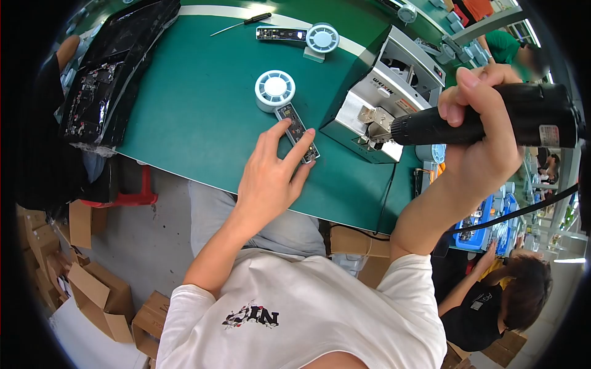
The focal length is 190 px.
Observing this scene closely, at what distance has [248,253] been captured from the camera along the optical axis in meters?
0.435

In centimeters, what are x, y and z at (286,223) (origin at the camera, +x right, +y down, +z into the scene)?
(-4.6, 8.9, 44.4)

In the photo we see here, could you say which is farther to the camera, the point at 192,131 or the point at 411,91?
the point at 192,131

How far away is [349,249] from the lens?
802 millimetres

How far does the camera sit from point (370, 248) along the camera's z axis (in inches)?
31.98

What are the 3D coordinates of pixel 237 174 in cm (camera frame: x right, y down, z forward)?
(-11.1, -2.0, 29.0)

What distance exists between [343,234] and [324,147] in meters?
0.592

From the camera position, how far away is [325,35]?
252mm

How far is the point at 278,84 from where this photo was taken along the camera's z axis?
0.795 feet

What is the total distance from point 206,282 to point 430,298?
1.283ft

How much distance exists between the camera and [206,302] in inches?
10.00

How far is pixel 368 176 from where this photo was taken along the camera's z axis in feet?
1.147

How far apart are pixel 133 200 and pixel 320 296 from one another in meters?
1.113

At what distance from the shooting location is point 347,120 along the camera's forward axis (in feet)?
0.812

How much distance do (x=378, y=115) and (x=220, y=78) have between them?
0.901 feet

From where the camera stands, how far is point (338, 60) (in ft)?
1.059

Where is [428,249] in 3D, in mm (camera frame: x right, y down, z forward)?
(208, 107, 258)

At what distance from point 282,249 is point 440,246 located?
0.422 metres

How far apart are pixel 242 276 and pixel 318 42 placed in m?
0.494
